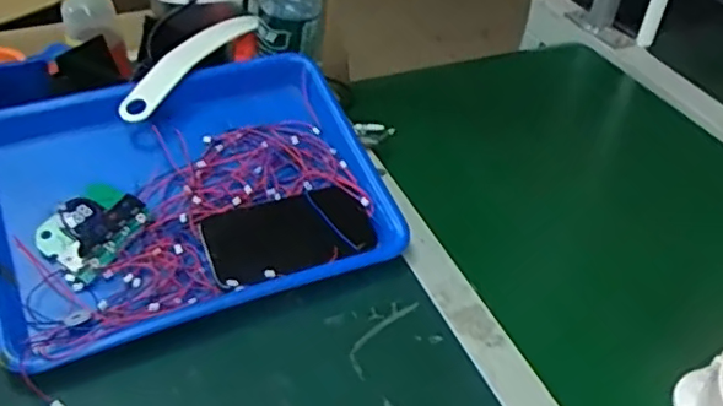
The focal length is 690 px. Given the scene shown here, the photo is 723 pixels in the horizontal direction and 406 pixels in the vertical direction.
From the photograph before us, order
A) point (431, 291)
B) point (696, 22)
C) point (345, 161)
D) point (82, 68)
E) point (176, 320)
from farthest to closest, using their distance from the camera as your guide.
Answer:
point (696, 22), point (82, 68), point (345, 161), point (431, 291), point (176, 320)

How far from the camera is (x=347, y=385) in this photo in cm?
51.3

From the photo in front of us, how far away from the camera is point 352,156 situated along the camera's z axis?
2.118 ft

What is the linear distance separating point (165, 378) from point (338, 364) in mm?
127

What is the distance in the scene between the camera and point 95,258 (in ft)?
1.798

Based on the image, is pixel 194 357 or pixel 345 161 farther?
pixel 345 161

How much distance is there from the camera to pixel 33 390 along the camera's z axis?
47.8cm

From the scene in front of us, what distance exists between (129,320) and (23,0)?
2.717 ft

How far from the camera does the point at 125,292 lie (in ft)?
1.789

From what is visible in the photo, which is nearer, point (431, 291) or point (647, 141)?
point (431, 291)

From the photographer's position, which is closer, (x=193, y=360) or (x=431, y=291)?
(x=193, y=360)

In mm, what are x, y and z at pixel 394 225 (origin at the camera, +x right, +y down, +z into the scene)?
(29, 19, 610)

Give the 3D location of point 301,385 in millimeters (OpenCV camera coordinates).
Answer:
(-44, 134, 509)

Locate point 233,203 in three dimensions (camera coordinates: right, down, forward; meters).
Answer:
(-0.112, 0.000, 0.601)

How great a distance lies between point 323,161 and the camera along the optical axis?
0.647m

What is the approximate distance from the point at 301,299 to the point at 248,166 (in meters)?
0.142

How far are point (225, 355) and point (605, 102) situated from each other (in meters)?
0.723

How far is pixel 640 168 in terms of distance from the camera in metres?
1.032

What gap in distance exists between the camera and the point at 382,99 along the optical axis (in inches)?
29.81

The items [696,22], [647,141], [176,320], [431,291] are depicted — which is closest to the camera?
[176,320]

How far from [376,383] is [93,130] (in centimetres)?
34.3

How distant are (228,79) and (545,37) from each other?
1.767ft

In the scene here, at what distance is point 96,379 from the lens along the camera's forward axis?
490mm
